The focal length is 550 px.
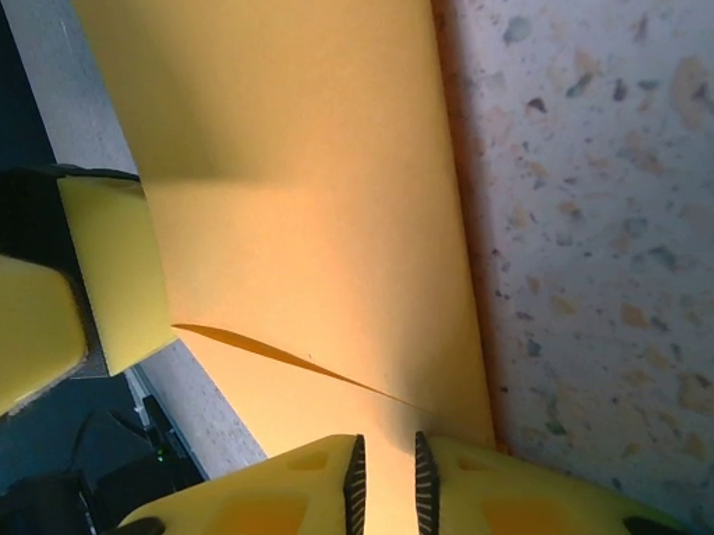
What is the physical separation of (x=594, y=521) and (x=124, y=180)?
0.500 feet

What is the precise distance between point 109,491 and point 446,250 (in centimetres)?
47.3

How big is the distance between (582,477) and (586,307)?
26 mm

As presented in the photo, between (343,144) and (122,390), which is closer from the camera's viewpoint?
(343,144)

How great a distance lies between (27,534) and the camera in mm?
399

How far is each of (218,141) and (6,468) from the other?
774 millimetres

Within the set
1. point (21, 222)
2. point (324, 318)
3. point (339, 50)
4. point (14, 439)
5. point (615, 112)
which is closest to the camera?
point (615, 112)

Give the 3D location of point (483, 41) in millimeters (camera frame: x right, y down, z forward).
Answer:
(14, -26, 61)

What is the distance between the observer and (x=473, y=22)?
0.062 metres

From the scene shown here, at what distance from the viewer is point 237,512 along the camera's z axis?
0.070 meters

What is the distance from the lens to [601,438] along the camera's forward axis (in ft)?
0.217

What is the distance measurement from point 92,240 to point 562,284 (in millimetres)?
130

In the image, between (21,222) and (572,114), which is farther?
(21,222)

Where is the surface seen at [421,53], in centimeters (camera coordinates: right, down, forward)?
(0.8, -2.6, 6.5)

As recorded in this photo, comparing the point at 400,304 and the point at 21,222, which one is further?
the point at 21,222

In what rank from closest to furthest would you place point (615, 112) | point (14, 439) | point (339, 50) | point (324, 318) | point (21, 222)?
point (615, 112)
point (339, 50)
point (324, 318)
point (21, 222)
point (14, 439)

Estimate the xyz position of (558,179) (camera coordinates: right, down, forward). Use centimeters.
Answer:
(2.2, -1.0, 5.9)

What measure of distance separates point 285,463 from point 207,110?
0.222 ft

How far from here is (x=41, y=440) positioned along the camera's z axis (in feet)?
2.358

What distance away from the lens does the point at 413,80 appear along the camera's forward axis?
6.7 cm

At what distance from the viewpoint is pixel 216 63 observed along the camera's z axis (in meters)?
0.098

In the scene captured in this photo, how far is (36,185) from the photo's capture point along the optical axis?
0.154m

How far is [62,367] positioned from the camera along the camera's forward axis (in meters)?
0.088
